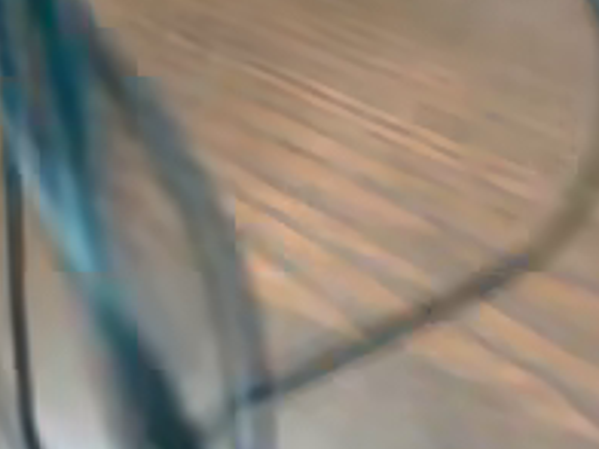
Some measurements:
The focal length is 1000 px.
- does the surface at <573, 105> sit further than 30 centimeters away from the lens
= yes
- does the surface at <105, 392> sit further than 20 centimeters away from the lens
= yes
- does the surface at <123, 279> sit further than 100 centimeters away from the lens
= no
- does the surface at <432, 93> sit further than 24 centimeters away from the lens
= yes
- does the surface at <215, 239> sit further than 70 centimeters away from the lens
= no
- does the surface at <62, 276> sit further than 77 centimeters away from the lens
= no
